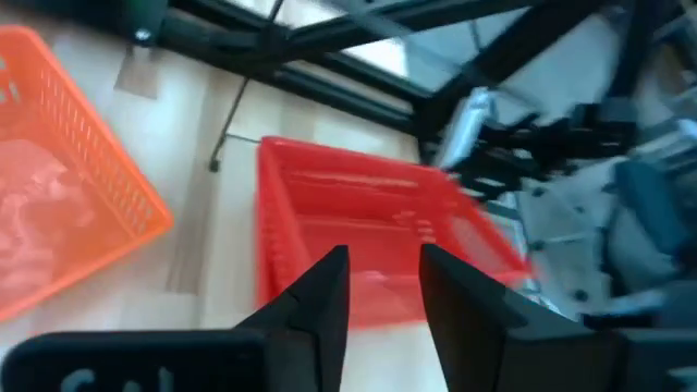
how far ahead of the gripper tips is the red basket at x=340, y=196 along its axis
Something like 16 cm.

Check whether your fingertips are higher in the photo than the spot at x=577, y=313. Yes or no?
Yes.

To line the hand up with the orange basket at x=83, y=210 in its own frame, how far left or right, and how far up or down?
Shift 19 cm left and 3 cm down.

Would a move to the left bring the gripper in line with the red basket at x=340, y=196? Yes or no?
yes

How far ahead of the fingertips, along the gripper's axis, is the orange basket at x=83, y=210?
The orange basket at x=83, y=210: 12 cm.

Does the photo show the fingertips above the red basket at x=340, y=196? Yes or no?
No.

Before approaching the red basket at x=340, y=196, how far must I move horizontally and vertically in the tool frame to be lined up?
You'd move 2 cm left and 4 cm down.

